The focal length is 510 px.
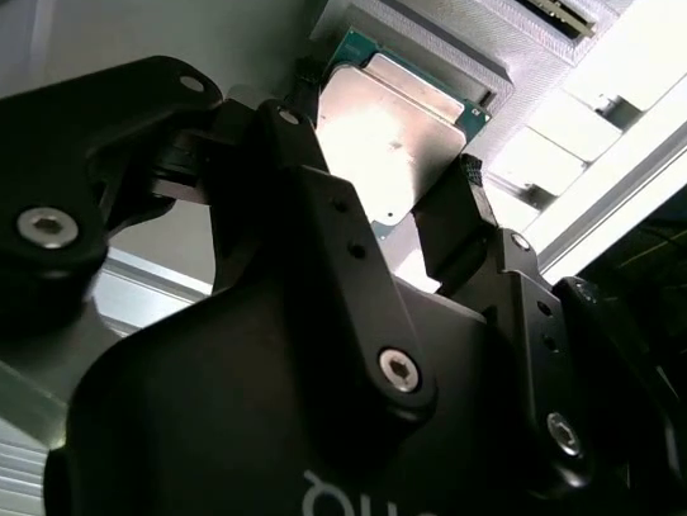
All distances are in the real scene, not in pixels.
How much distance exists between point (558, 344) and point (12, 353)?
90 mm

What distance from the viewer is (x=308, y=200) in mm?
88

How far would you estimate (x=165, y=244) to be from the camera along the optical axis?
0.205 metres

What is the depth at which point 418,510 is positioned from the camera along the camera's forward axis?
64mm

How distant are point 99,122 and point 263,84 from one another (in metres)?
0.081

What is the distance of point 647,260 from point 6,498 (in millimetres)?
1384

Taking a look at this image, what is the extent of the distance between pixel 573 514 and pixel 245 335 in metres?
0.056

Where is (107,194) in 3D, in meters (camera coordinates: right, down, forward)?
(-0.044, -0.012, 0.093)

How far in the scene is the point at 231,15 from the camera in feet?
0.467

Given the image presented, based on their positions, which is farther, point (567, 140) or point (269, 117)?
point (567, 140)

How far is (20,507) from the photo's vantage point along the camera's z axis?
0.403 meters

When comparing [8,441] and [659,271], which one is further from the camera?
[659,271]

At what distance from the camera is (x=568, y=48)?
0.404 feet

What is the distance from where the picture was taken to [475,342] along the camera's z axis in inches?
3.78

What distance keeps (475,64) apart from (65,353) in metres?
0.127

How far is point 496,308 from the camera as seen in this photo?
0.353 feet

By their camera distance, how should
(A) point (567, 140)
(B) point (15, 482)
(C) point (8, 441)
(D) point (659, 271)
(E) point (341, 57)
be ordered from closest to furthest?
(E) point (341, 57) → (A) point (567, 140) → (C) point (8, 441) → (B) point (15, 482) → (D) point (659, 271)

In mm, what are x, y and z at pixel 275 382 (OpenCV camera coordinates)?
(-9, 17, 69)

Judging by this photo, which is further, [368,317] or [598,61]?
[598,61]

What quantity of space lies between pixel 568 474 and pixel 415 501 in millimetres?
25

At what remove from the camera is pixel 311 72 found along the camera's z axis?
0.466 feet

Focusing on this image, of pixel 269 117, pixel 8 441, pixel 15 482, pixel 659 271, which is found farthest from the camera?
pixel 659 271

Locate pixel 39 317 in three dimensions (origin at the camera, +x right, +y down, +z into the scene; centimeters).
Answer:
(-3.9, 0.8, 6.3)
